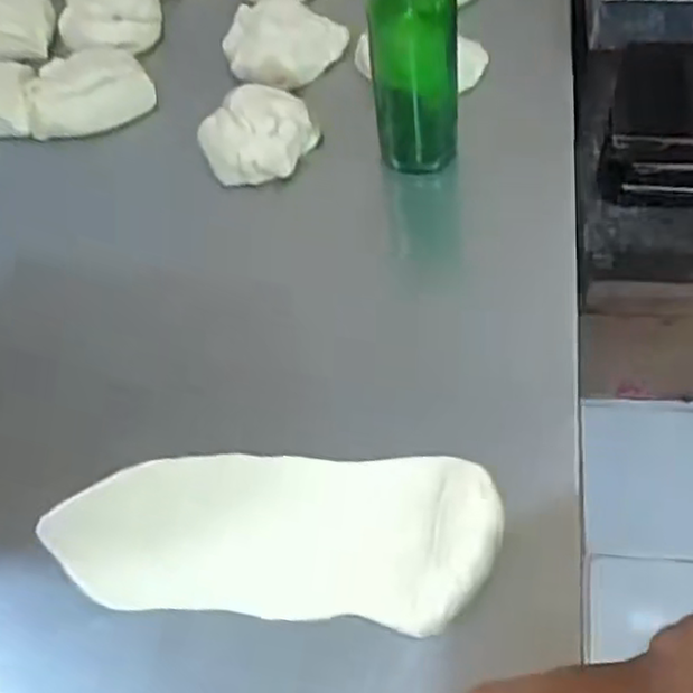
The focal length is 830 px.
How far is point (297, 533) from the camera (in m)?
0.58
